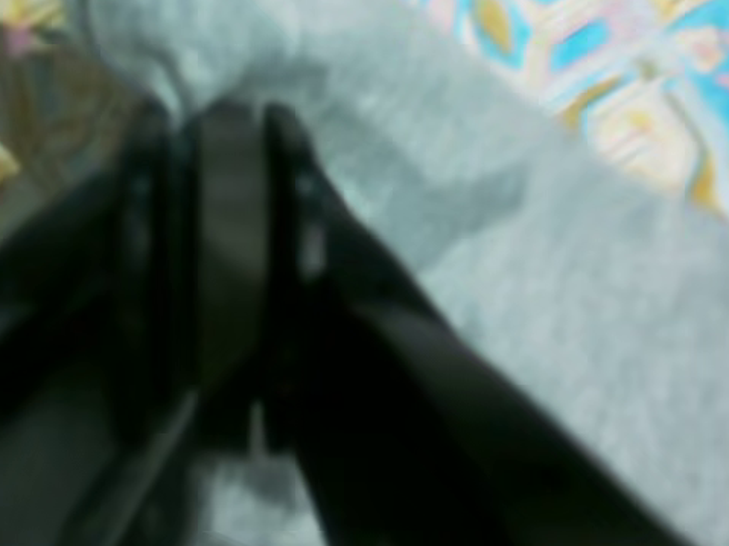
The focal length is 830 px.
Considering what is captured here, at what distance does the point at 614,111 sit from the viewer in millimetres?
219

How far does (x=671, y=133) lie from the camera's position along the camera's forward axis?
0.740 feet

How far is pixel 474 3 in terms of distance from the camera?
204mm

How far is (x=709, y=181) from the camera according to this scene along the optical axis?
0.755ft

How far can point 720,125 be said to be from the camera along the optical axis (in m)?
0.231

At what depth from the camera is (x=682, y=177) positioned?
0.743ft

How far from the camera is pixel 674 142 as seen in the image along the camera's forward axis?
226 mm
